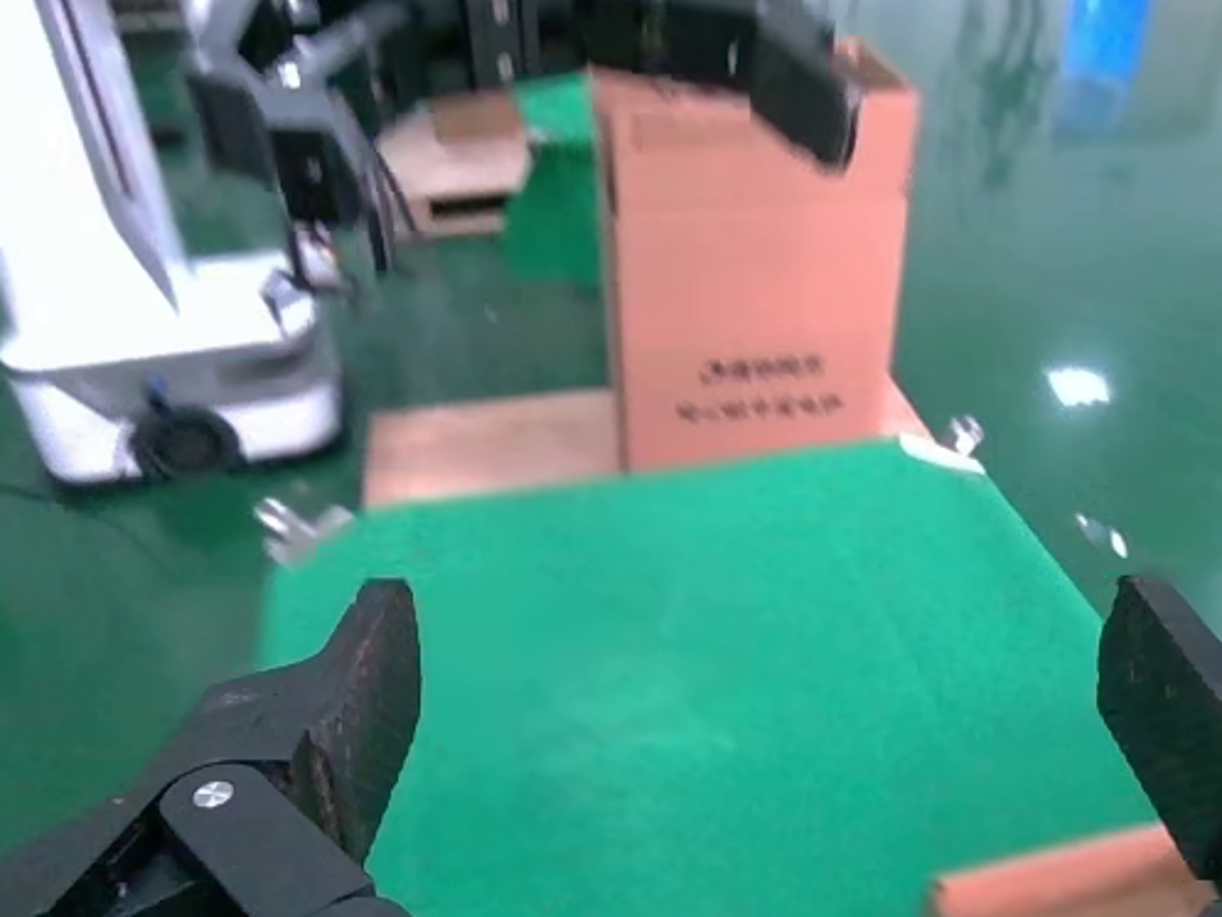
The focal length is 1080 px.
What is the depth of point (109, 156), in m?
1.76
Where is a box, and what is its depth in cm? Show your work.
Position in the image: (753, 239)
Edge pixels: (604, 273), (902, 242)
Apparent size = √((902 - 604)² + (273 - 242)²) = 300 px
Actual size ≈ 38.6 cm
Depth = focal length × actual size / apparent size = 1080 × 38.6 / 300 = 139.0 cm
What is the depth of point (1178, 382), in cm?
211.0
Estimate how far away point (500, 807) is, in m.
0.63
